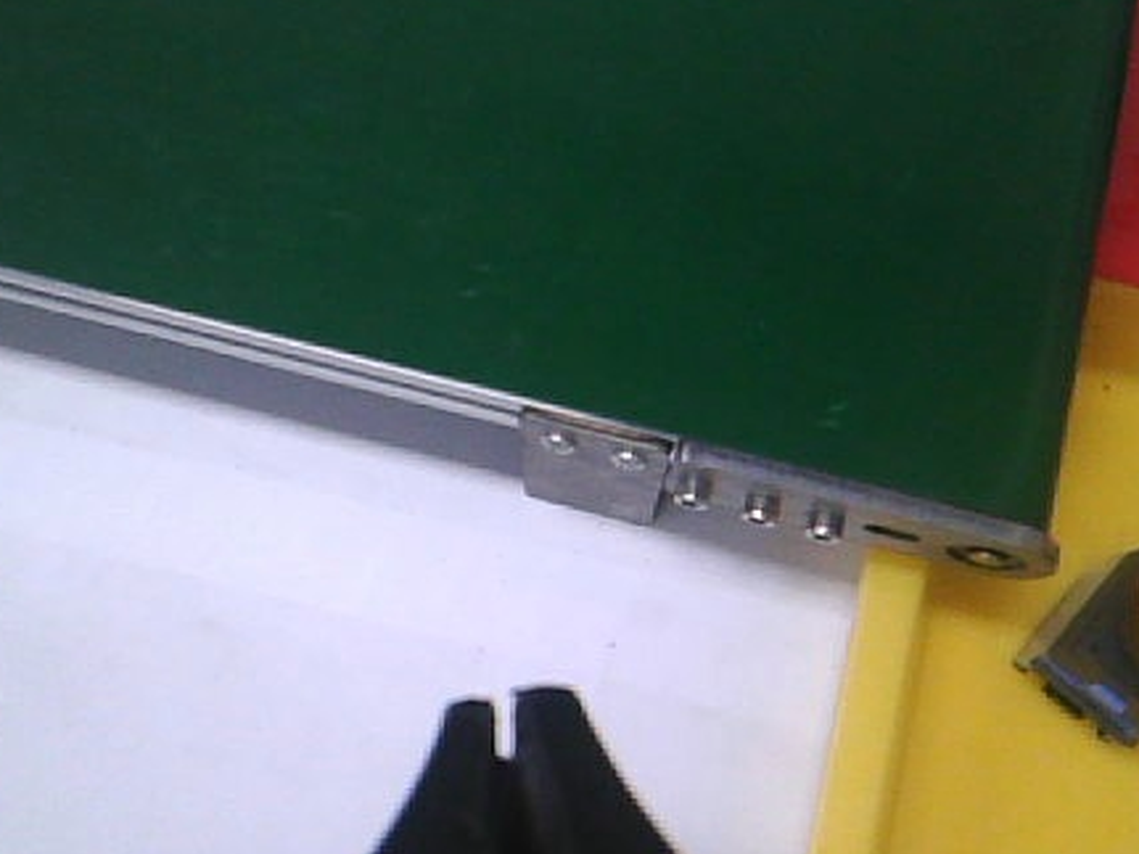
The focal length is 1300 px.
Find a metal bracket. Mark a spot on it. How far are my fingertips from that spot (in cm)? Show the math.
Where the fingertips would meet: pixel (534, 800), depth: about 11.7 cm
Metal bracket: pixel (595, 466), depth: about 29.3 cm
Ahead = object depth - fingertip depth = 29.3 - 11.7 = 17.6 cm
Right of the fingertips: about 1.8 cm
Down from the fingertips: about -2.7 cm
Total distance = sqrt(ahead^2 + right^2 + down^2) = sqrt(17.6^2 + 1.8^2 + (-2.7)^2) = 17.9 cm
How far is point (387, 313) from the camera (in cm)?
28.4
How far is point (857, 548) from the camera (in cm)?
33.0
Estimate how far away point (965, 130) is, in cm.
29.1
